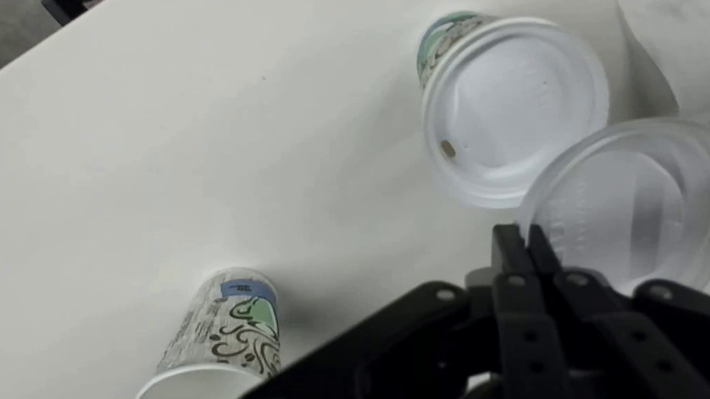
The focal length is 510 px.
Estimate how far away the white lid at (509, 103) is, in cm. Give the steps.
Actual size: about 9.0 cm
Endpoints: (435, 171), (579, 39)
Size in pixels = sqrt((579 - 435)^2 + (171 - 39)^2) = 195 px
Distance = focal length * actual size / size in pixels = 510 * 9.0 / 195 = 23.5 cm
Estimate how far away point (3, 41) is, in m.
1.09
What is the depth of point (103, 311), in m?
0.39
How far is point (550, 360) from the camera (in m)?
0.09
